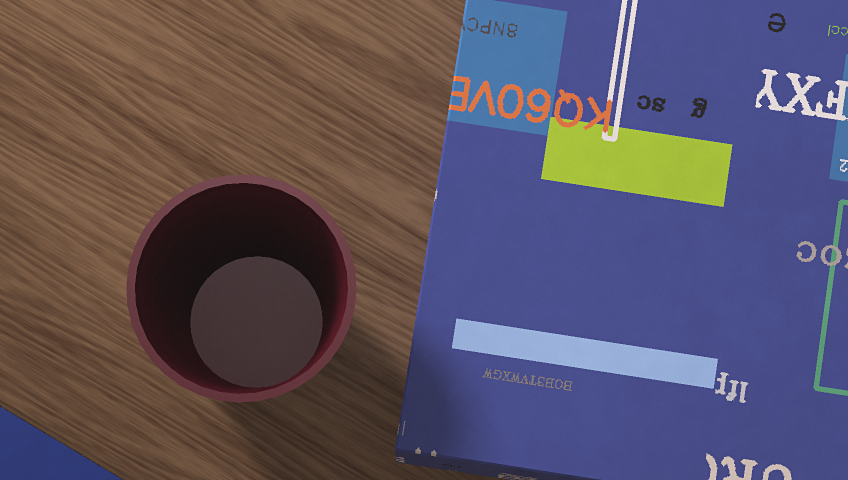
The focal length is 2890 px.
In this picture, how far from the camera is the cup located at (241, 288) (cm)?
109.7
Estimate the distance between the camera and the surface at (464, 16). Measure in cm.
106.2
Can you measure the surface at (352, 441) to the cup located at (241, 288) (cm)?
7.2
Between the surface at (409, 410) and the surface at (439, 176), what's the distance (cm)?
8.6
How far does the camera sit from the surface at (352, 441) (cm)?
109.1
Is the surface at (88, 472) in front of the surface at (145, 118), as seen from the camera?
Nope
